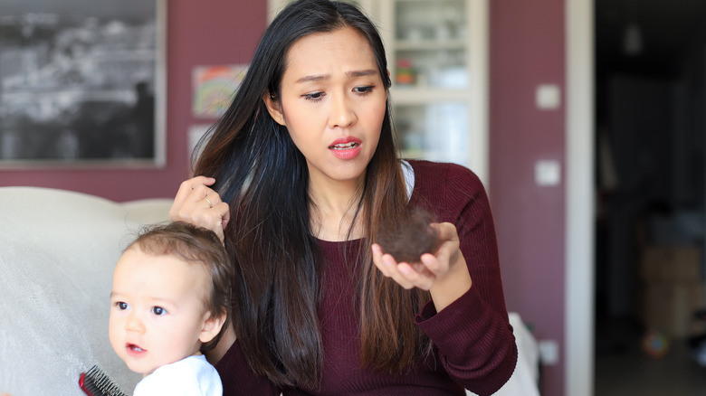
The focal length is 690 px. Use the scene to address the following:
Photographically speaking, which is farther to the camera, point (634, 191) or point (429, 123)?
point (634, 191)

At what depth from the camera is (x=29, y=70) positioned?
13.7 ft

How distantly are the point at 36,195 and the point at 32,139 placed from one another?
10.3 ft

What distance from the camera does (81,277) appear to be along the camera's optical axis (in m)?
1.34

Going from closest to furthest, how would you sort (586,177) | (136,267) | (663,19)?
(136,267)
(586,177)
(663,19)

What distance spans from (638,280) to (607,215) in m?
0.81

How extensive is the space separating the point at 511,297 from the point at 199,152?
273cm

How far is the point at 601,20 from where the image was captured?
6.48 m

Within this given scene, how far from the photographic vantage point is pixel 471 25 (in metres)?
3.76

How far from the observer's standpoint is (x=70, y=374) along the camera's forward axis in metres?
1.16

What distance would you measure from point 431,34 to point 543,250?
4.59 feet

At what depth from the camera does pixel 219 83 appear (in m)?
4.08

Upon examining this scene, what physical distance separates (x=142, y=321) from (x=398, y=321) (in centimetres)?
48

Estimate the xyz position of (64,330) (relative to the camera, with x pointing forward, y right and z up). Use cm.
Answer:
(120, -50, -23)

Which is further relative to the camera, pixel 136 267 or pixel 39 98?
pixel 39 98

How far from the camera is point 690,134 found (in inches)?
286

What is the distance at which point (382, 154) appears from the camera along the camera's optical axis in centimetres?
145

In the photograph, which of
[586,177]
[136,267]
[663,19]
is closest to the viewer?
[136,267]

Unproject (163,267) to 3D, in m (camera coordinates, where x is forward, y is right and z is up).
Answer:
(1.13, -0.31, -0.11)

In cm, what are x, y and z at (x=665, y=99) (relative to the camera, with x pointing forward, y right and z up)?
(771, 348, 110)

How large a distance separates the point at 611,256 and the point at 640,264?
2.18 ft

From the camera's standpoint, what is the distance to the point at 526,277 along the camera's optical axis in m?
4.02

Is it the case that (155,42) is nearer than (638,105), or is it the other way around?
(155,42)
